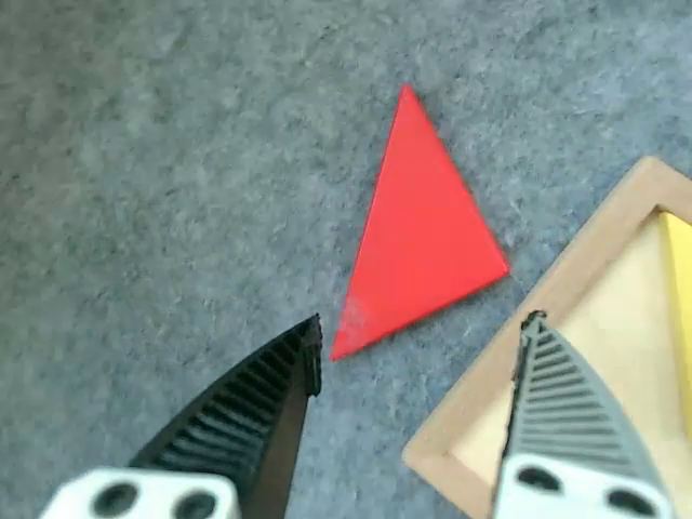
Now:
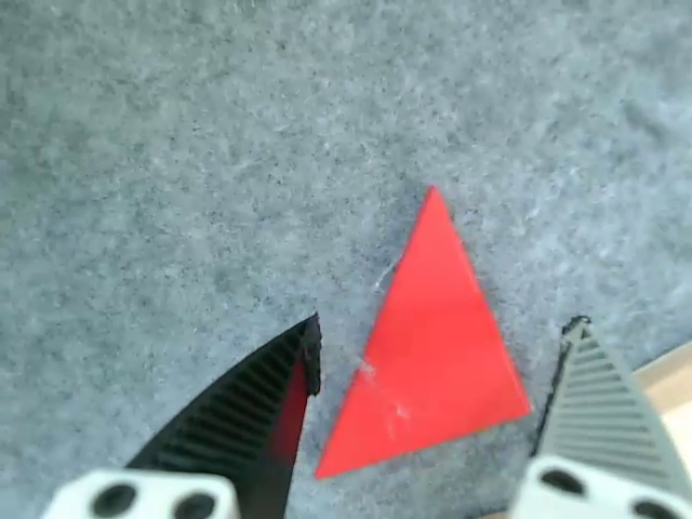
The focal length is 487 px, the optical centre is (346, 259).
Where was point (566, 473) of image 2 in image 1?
on the gripper
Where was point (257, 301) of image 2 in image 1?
hidden
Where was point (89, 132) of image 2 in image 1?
[76, 337]
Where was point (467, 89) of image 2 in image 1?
[276, 238]
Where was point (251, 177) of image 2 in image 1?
[171, 336]
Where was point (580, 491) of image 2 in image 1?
on the gripper
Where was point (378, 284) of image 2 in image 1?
hidden
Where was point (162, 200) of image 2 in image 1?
[126, 368]
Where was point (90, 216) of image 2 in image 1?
[88, 392]
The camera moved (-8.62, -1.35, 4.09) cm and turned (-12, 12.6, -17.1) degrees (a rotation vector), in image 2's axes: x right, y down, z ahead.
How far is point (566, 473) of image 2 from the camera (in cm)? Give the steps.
Match in image 1: it moves with the camera, so can't triangulate
Estimated depth: about 7.3 cm
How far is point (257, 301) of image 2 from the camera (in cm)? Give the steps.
Match in image 1: hidden, so can't triangulate
Estimated depth: about 14.7 cm
